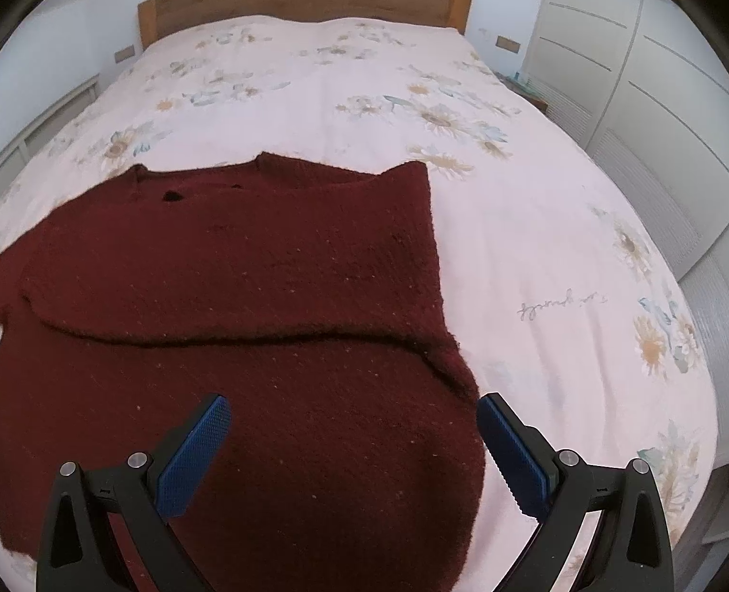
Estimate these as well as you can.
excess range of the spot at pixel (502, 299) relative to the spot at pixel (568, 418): 5.3 cm
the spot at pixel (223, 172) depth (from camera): 27.3 cm
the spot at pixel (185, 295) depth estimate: 18.8 cm
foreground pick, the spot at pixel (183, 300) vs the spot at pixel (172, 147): the spot at pixel (183, 300)
